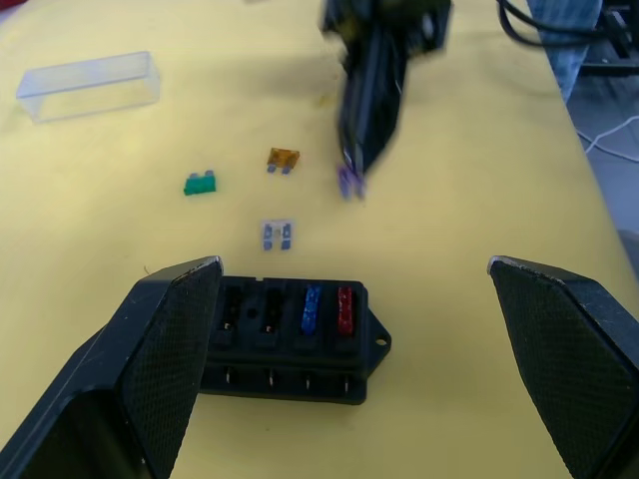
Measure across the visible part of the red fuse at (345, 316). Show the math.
True size ≈ 1.9 cm
Endpoints: (345, 287), (345, 335)
Apparent size = 335 - 287 = 48 px
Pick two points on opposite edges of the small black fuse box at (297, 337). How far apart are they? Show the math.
True size ≈ 4.8 cm
Endpoints: (293, 398), (302, 279)
Apparent size = sqrt((302 - 293)^2 + (398 - 279)^2) = 119 px
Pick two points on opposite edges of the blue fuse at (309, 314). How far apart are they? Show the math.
True size ≈ 2.0 cm
Endpoints: (307, 335), (313, 286)
Apparent size = sqrt((313 - 307)^2 + (335 - 286)^2) = 49 px
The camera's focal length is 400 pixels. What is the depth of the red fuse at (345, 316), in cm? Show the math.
Distance from the camera = focal length * true size / apparent size = 400 * 1.9 / 48 = 15.8 cm
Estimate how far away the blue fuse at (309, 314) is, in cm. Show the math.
Distance from the camera = focal length * true size / apparent size = 400 * 2.0 / 49 = 16.3 cm
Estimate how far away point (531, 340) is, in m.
0.083
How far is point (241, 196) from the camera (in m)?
0.239
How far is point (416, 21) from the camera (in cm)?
20.2
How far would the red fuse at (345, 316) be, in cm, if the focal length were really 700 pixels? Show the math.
Distance from the camera = focal length * true size / apparent size = 700 * 1.9 / 48 = 27.7 cm
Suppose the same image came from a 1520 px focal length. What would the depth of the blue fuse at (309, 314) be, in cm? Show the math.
Distance from the camera = focal length * true size / apparent size = 1520 * 2.0 / 49 = 62.0 cm
